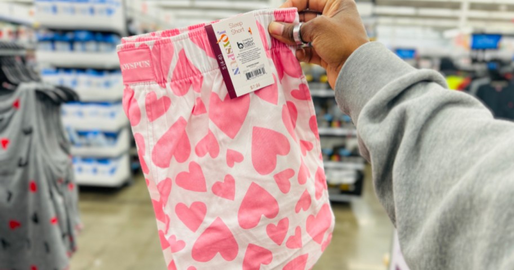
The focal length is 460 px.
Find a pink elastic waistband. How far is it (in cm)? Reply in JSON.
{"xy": [185, 50], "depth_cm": 71.4}
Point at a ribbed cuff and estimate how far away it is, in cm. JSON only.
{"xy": [367, 76], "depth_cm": 63.5}
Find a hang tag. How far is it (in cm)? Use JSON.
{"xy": [240, 54], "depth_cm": 73.0}
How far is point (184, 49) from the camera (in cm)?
71.4
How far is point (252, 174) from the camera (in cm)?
72.3
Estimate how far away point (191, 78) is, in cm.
72.3
